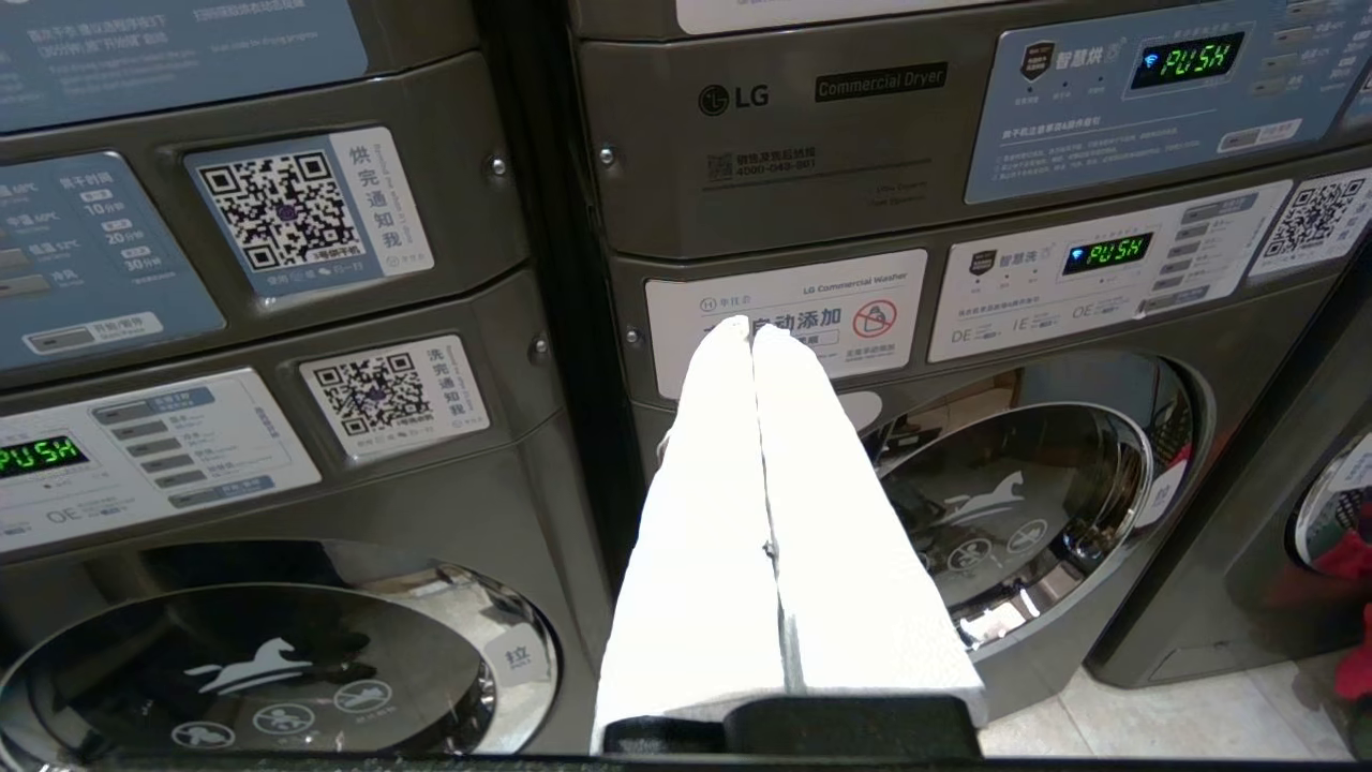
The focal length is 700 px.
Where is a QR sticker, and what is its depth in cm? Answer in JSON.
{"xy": [398, 395], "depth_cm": 46.6}
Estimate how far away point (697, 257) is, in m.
0.446
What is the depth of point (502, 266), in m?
0.440
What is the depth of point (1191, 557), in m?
0.951
